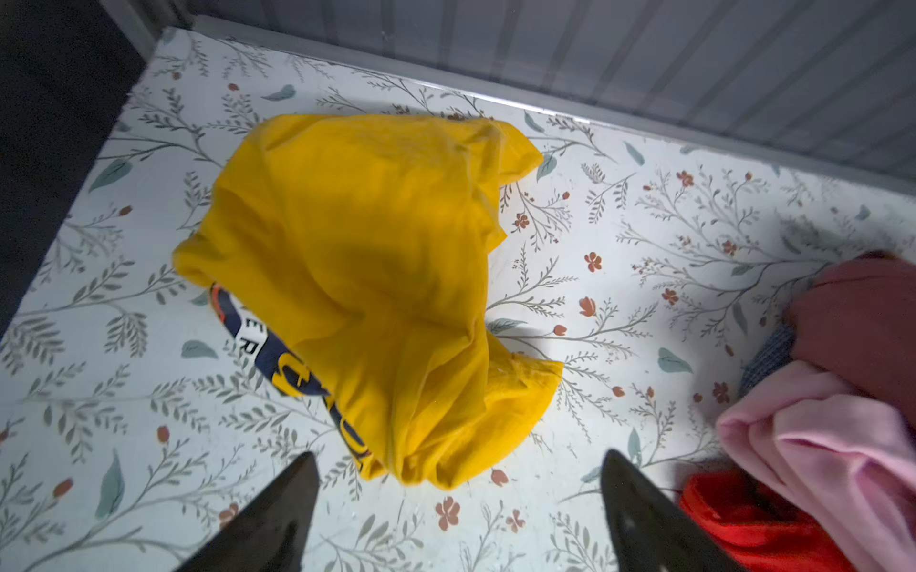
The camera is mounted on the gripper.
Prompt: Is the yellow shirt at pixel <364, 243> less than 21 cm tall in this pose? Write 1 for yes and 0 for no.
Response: 1

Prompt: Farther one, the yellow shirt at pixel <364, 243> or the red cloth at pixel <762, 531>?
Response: the red cloth

